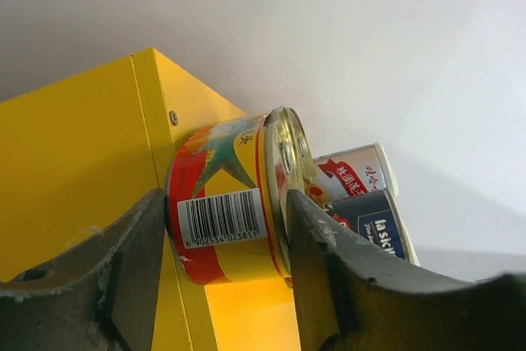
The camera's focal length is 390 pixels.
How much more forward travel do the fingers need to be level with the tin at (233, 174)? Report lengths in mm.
6 mm
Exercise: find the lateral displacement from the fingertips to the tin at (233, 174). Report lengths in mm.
3 mm right
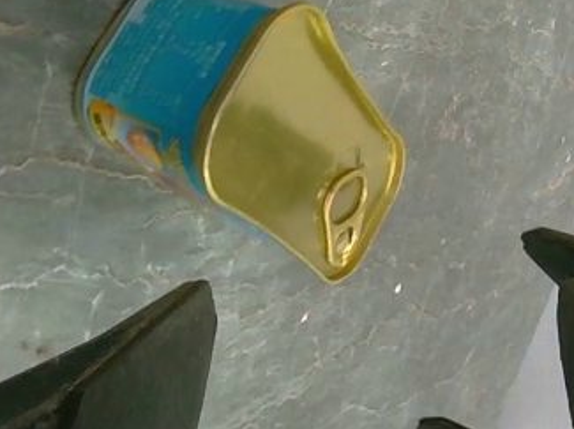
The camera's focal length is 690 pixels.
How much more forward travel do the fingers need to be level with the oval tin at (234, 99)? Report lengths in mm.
39 mm
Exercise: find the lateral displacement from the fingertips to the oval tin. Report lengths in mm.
34 mm left
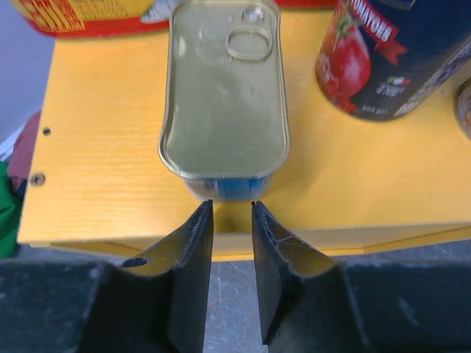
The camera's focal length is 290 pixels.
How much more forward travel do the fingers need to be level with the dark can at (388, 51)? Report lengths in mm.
44 mm
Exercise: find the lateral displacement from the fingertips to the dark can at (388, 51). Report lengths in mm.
71 mm right
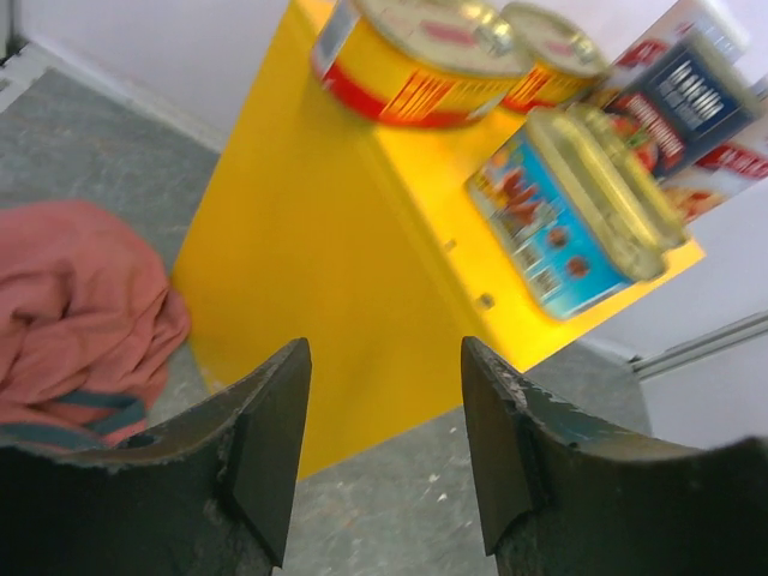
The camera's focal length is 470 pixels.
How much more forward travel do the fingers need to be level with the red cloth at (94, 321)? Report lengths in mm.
138 mm
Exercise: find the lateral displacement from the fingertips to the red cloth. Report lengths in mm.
235 mm left
